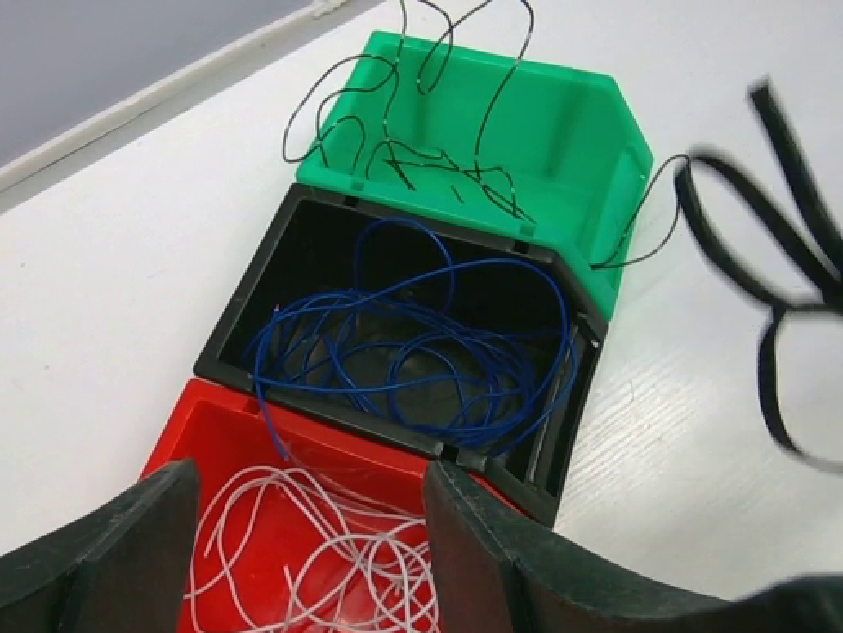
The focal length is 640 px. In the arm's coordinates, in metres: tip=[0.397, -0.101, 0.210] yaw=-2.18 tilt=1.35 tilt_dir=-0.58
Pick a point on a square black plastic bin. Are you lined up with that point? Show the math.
Square black plastic bin: at (303, 257)
Spot straight below the gripper: (366, 601)
Offset right in the picture ≈ -0.026 m
Offset up in the picture ≈ 0.172 m
Picture right, in the arm's axes = (cos(yaw), sin(yaw)) = (cos(-2.18), sin(-2.18)) = (-0.572, -0.820)
Picture up, in the arm's axes = (-sin(yaw), cos(yaw)) = (0.820, -0.572)
Move = offset right * picture right + offset up * picture up = -0.026 * (-0.572, -0.820) + 0.172 * (0.820, -0.572) = (0.156, -0.077) m
Target = tip + move = (0.397, -0.101) + (0.156, -0.077) = (0.553, -0.178) m
Length of the move = sqrt(0.156^2 + (-0.077)^2) = 0.174 m
Lined up (within 0.02 m)? 0.174 >= 0.02, so no
